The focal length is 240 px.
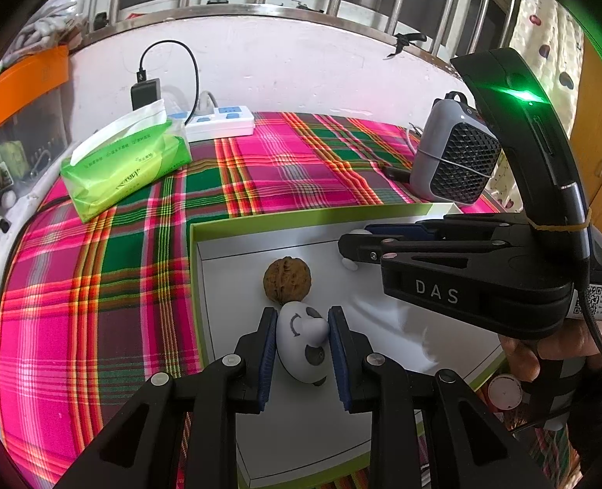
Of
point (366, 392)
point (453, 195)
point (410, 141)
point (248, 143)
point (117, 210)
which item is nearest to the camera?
point (366, 392)

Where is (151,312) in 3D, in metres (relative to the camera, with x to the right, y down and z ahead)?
(-0.095, 0.042, 0.126)

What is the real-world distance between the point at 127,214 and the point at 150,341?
0.125 meters

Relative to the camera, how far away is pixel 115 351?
0.103m

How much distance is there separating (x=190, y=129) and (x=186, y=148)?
8.5cm

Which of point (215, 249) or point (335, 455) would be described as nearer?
point (335, 455)

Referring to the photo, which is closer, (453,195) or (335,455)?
(335,455)

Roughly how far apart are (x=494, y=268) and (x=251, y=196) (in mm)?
191

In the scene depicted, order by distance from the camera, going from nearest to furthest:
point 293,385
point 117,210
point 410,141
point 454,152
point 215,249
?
point 293,385 < point 215,249 < point 117,210 < point 454,152 < point 410,141

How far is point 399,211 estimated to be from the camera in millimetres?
190

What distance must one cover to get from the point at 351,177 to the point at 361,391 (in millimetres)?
243

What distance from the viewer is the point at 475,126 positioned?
0.186m

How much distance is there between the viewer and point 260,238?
0.526 ft

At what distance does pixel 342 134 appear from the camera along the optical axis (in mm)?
370

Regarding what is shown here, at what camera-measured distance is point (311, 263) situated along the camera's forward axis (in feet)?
0.563

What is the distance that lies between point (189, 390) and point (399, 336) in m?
0.132

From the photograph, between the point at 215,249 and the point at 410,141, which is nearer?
the point at 215,249

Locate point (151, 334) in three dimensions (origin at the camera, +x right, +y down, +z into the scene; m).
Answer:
(-0.091, 0.054, 0.117)

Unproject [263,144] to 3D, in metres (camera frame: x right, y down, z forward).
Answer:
(-0.050, -0.133, 0.295)

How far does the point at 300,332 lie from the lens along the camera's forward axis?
0.346 ft

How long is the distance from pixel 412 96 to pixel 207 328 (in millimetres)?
626

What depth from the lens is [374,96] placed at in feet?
1.472

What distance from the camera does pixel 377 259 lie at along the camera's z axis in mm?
140
